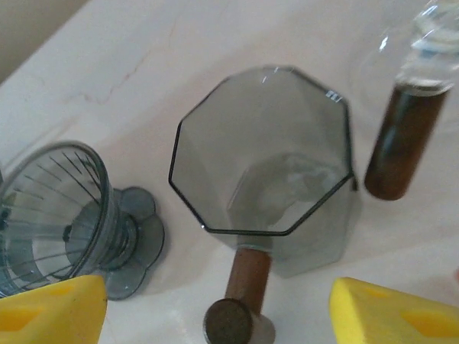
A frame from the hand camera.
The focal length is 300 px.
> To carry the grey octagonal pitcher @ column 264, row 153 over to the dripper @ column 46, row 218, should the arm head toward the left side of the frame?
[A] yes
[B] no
A
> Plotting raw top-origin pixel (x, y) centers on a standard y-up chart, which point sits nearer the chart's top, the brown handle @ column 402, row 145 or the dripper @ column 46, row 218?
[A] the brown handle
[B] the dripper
B
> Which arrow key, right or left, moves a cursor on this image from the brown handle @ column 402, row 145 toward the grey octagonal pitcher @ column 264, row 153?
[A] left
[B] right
A
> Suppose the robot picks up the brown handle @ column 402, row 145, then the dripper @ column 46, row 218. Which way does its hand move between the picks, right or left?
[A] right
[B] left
B
